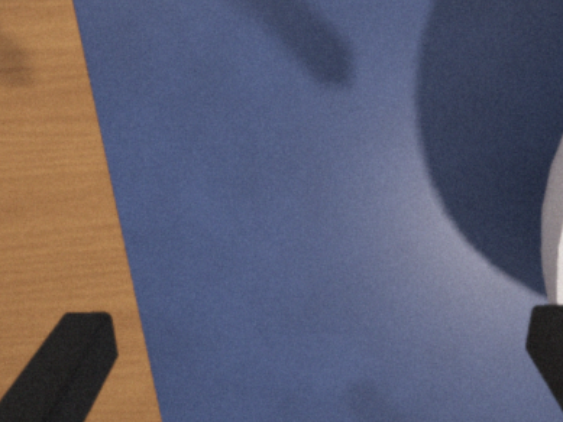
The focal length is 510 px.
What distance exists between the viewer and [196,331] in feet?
0.76

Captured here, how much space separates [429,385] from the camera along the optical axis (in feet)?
0.78

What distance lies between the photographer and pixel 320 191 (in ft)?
0.67

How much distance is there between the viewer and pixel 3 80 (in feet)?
0.63

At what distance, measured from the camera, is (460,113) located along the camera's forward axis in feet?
0.62

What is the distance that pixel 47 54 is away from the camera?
18.8 cm

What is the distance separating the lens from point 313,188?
0.20 m

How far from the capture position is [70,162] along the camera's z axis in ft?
0.67

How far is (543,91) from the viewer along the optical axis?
18.3cm
